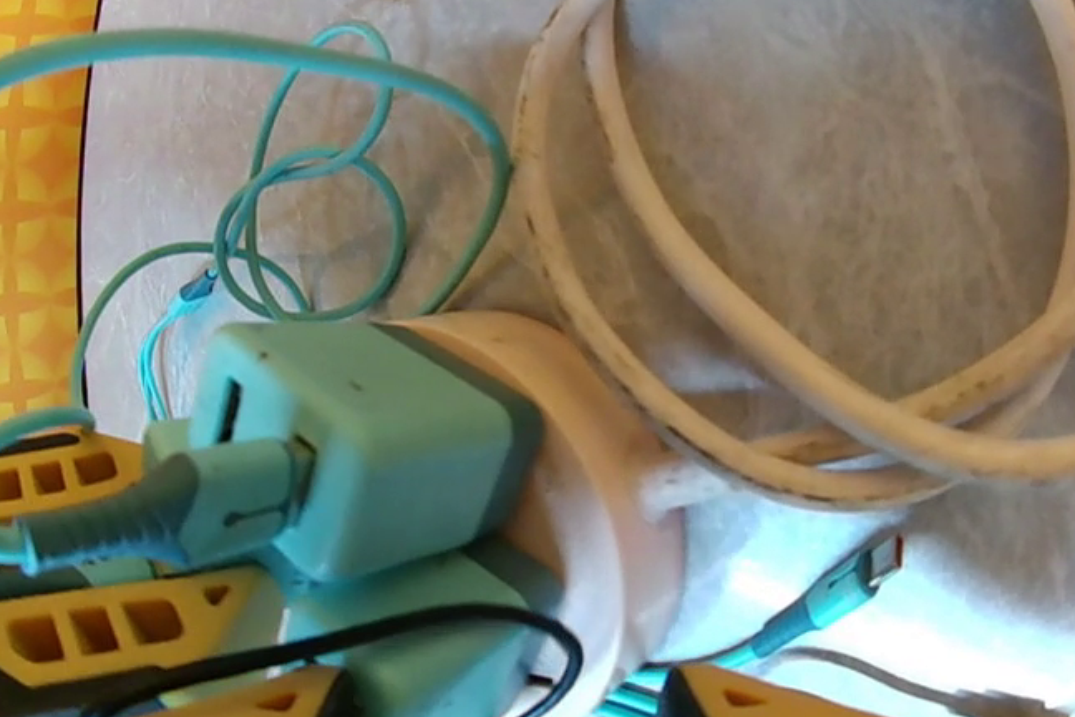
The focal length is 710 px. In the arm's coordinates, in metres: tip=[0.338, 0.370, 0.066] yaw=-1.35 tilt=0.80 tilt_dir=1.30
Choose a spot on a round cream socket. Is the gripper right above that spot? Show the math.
Round cream socket: at (594, 478)
Going straight down, the gripper lands at: (648, 591)
Offset right in the picture ~ -0.009 m
Offset up in the picture ~ 0.021 m
Picture right, in the arm's axes = (cos(yaw), sin(yaw)) = (cos(-1.35), sin(-1.35)) = (0.219, -0.976)
Picture up, in the arm's axes = (-sin(yaw), cos(yaw)) = (0.976, 0.219)
Move = offset right * picture right + offset up * picture up = -0.009 * (0.219, -0.976) + 0.021 * (0.976, 0.219) = (0.019, 0.013) m
Goal = tip + move = (0.338, 0.370) + (0.019, 0.013) = (0.357, 0.383) m
Distance to move = sqrt(0.019**2 + 0.013**2) = 0.023 m
Lined up (within 0.02 m)? 0.023 >= 0.02, so no
